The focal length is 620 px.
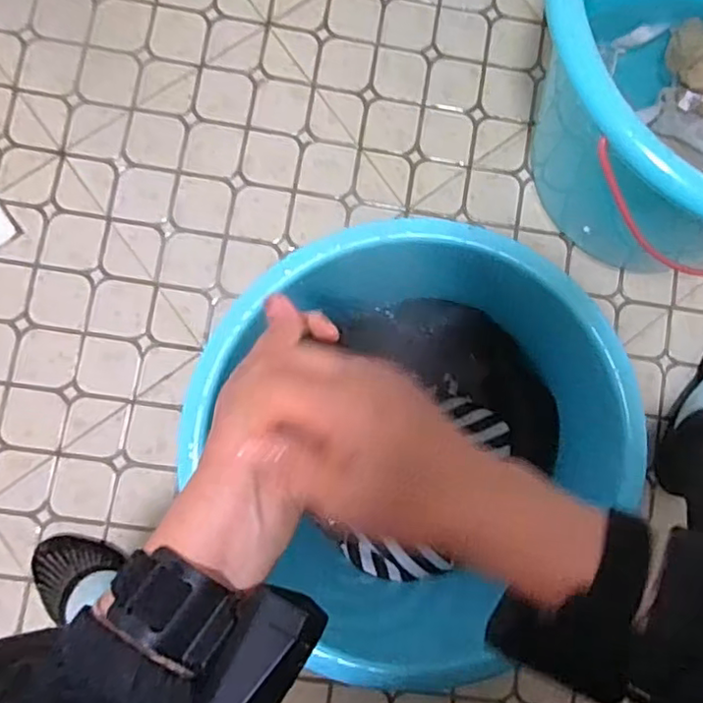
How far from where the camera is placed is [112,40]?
2.806 ft

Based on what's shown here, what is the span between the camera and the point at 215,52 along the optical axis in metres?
0.815

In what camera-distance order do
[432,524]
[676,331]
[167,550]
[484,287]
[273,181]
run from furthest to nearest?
[273,181], [676,331], [484,287], [167,550], [432,524]

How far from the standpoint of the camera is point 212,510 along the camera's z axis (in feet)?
1.057

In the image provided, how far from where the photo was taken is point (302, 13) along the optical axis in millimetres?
825

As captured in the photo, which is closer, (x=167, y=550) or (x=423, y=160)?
(x=167, y=550)

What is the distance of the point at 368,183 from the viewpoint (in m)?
0.792

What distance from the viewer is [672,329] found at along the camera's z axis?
0.728 metres

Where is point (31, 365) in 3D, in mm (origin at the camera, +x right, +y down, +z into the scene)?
(-368, 14, 830)

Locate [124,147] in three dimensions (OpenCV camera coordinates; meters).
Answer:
(-0.272, -0.258, 0.835)

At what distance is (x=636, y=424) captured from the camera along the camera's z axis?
1.417 feet

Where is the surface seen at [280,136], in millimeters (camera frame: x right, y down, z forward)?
(-80, -277, 810)

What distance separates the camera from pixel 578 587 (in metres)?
0.251

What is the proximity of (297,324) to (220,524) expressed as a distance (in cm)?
11.9

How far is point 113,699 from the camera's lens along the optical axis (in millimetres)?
287

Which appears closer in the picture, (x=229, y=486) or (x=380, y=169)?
(x=229, y=486)

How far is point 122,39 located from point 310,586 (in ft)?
2.366

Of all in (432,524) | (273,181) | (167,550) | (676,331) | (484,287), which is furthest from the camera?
(273,181)

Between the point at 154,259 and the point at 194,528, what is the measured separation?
567 millimetres

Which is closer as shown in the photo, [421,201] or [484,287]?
[484,287]

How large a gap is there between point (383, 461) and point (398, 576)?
0.366 meters

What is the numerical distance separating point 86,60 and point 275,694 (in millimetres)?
832

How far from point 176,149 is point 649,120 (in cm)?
58.3
